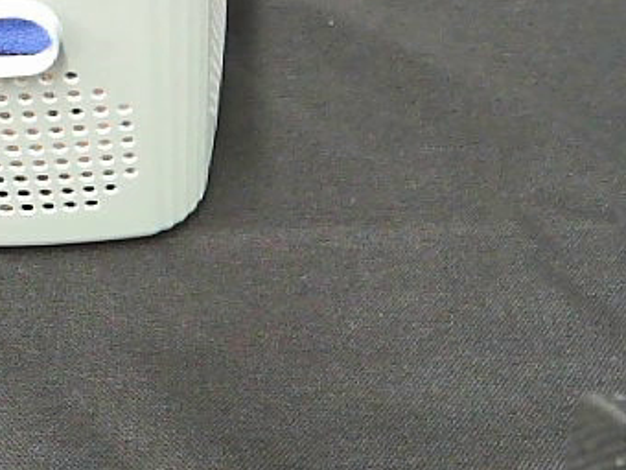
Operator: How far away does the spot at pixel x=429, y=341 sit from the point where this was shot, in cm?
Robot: Approx. 44.1 cm.
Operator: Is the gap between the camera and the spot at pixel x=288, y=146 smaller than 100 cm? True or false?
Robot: True.
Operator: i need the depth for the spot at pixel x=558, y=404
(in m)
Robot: Approx. 0.425 m.
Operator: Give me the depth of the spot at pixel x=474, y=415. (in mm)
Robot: Approx. 418 mm.
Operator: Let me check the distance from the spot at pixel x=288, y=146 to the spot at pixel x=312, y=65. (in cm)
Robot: Approx. 7.4 cm.
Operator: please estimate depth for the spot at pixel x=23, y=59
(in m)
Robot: Approx. 0.368 m.
